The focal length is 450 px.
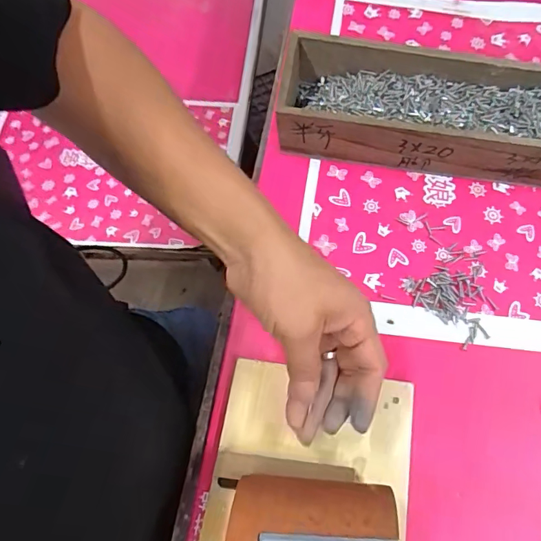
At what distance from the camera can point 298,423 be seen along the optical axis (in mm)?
314

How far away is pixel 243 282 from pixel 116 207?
1.699 ft

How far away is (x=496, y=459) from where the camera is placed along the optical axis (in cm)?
33.5

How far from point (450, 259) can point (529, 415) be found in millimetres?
151

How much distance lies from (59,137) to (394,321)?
2.218 ft

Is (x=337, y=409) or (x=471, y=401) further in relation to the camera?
(x=471, y=401)

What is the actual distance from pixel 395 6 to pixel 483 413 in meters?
0.469

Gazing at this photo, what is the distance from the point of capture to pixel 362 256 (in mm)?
411

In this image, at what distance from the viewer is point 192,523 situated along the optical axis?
1.118 feet

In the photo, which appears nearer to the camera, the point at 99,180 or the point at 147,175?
the point at 147,175

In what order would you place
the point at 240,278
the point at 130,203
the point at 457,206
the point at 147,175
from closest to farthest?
the point at 240,278 → the point at 147,175 → the point at 457,206 → the point at 130,203

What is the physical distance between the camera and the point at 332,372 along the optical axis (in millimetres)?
328

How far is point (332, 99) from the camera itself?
44.5cm

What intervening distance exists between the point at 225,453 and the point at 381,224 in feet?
0.784

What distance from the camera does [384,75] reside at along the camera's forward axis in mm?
445

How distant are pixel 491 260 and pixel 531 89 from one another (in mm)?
179

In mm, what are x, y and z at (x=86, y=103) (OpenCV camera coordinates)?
(-120, -113, 334)

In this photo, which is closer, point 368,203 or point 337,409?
point 337,409

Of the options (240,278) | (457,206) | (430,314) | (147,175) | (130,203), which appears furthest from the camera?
(130,203)

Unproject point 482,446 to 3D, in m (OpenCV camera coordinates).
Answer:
(0.172, 0.143, 0.340)

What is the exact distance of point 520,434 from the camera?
13.34 inches

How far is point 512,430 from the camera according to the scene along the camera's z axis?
341mm

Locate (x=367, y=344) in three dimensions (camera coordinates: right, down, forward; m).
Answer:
(0.067, 0.050, 0.299)
